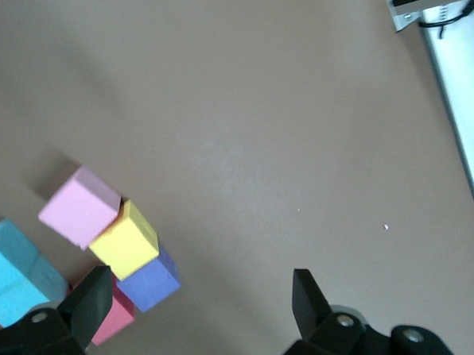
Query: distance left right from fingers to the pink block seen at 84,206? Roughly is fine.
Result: 141 millimetres to the left
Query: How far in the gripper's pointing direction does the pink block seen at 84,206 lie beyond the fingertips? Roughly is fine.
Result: 175 millimetres
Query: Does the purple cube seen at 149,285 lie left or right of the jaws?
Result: Left
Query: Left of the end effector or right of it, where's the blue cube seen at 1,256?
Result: Left
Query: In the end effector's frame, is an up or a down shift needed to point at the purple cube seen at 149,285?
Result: Down
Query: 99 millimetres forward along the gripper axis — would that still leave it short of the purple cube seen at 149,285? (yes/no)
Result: Yes
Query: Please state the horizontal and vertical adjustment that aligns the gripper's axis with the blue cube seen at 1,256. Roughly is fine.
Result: 232 millimetres to the left, then 50 millimetres down
